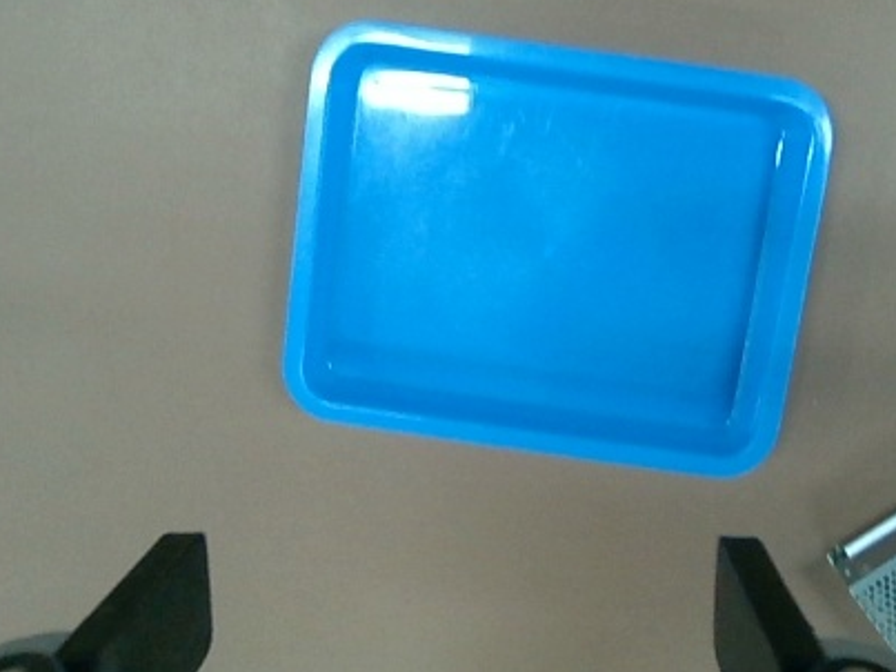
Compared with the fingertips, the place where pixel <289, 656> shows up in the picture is lower.
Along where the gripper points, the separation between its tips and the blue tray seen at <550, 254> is 428 millimetres.
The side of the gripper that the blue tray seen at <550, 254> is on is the right.
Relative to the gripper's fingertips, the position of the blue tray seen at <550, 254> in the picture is higher.
